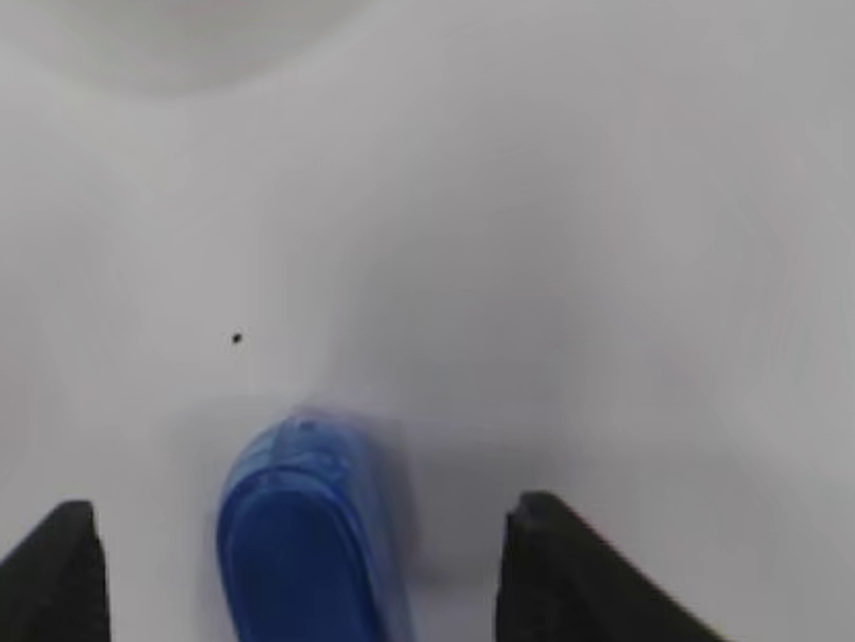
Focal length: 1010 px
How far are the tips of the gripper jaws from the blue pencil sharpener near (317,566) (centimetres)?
0.6 centimetres
